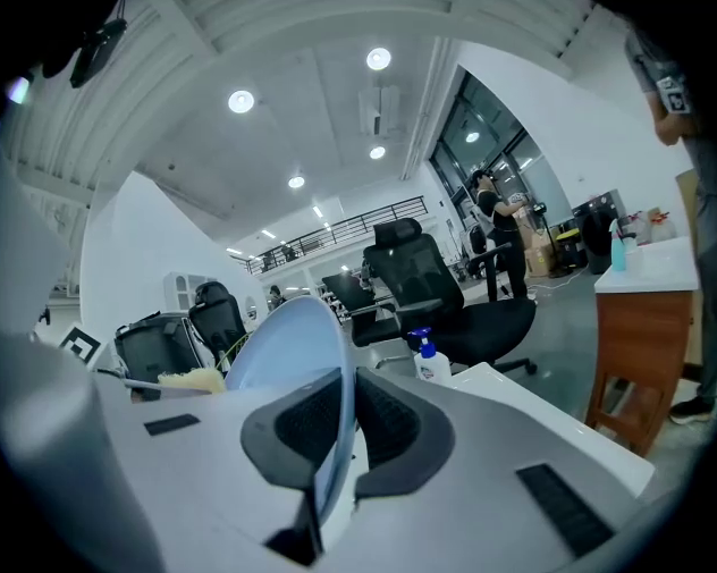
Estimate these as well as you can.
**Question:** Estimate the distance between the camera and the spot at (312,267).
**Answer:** 5.60 meters

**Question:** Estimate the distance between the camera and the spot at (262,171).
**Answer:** 3.79 meters

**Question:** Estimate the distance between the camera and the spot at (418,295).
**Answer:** 0.91 meters

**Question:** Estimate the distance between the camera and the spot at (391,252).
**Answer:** 1.01 meters

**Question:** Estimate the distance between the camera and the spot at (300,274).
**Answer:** 5.54 meters

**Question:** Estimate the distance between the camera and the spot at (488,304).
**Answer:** 0.78 meters

